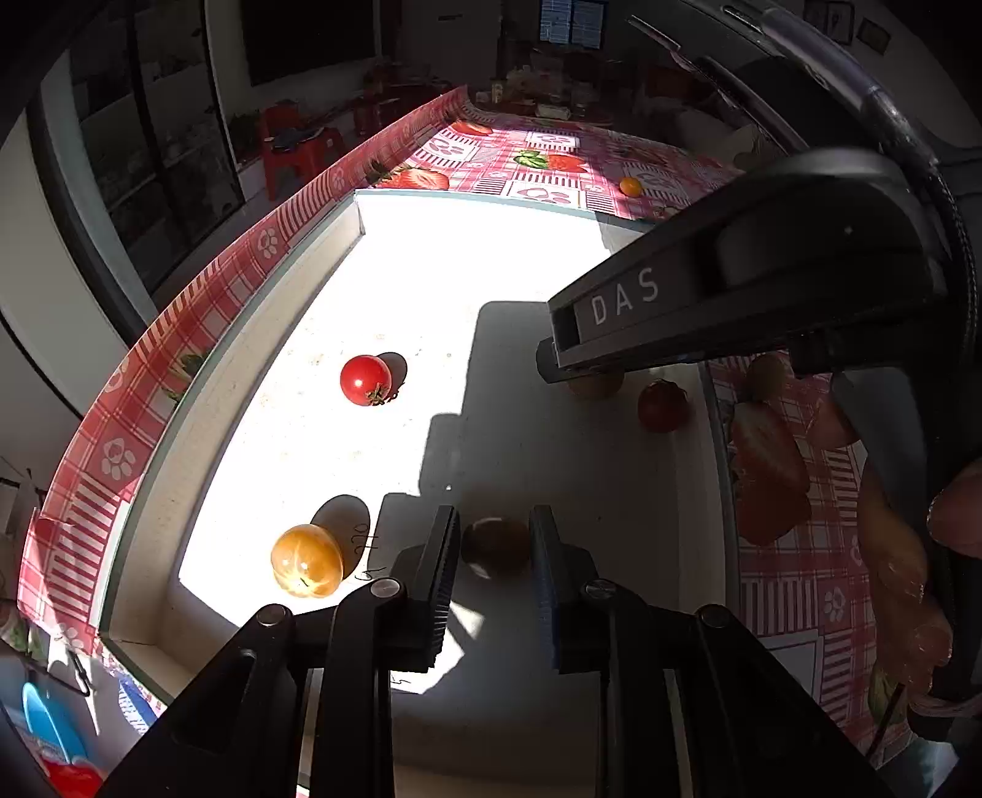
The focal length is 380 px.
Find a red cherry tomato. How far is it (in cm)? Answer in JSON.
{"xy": [366, 378], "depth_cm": 14.4}
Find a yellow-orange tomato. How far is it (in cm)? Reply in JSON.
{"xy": [308, 566], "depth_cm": 9.8}
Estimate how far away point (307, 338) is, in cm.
17.9
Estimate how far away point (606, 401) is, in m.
0.17
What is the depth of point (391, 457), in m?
0.14
